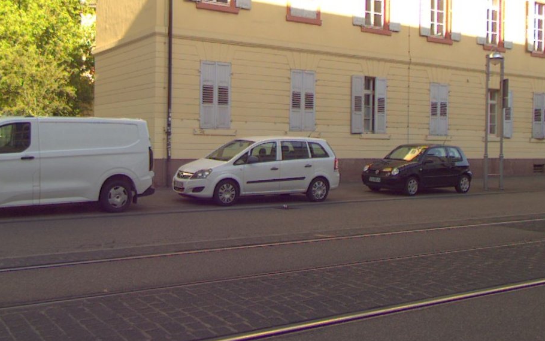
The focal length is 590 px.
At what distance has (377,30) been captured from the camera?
887 inches

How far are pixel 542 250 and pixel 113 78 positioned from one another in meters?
15.1

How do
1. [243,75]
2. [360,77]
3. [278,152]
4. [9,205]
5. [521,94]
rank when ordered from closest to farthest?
1. [9,205]
2. [278,152]
3. [243,75]
4. [360,77]
5. [521,94]

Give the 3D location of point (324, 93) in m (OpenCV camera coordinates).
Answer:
(1.82, -2.63, 21.19)

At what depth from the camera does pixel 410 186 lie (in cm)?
1792

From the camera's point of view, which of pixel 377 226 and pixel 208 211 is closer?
pixel 377 226

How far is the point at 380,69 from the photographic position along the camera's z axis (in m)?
22.7

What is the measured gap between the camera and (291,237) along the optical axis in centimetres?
838

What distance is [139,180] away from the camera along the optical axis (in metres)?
12.6

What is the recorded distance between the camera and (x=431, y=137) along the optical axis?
24687 millimetres

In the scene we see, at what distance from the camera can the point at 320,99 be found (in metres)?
21.0

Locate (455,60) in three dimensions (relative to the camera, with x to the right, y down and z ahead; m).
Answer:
(7.48, -4.39, 25.22)

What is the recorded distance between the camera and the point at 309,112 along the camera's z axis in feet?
68.1

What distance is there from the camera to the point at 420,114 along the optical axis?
24168mm

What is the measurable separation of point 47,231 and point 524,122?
81.2ft

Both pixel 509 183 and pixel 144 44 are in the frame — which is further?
pixel 509 183

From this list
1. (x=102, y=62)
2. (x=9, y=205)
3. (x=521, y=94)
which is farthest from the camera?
(x=521, y=94)

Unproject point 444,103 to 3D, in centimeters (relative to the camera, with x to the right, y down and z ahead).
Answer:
(698, -268, 2509)

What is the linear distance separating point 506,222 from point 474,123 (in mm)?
16713

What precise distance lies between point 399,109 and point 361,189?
6865mm

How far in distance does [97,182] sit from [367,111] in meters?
13.0

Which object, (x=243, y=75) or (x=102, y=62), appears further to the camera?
(x=102, y=62)

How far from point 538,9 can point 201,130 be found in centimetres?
1929
